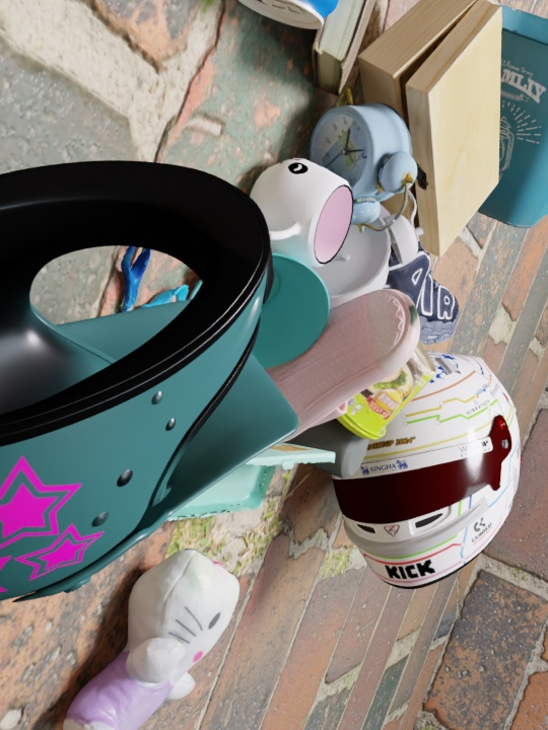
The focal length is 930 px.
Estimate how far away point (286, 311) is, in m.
0.775
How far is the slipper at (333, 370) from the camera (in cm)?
83.7
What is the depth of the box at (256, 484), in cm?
85.3
